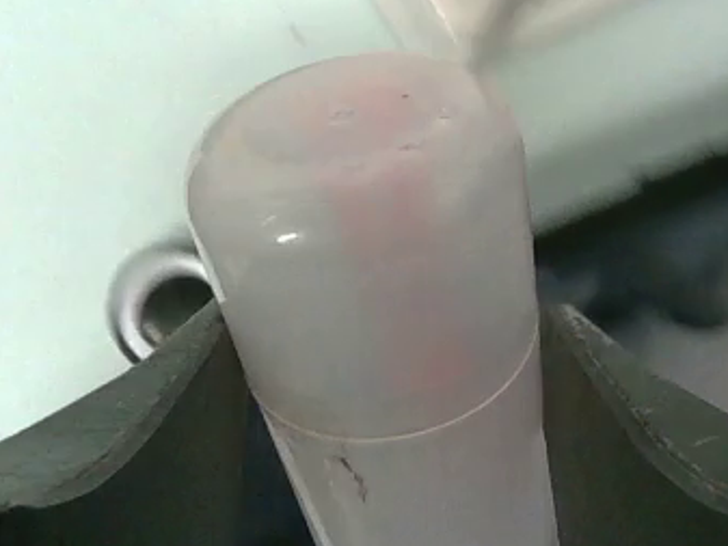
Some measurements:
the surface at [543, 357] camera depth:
148 mm
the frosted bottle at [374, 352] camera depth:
119 mm
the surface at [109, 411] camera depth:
98 mm
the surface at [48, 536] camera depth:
66 mm
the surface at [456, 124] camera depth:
116 mm
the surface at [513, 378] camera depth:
136 mm
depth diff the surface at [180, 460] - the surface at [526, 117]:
-300 mm
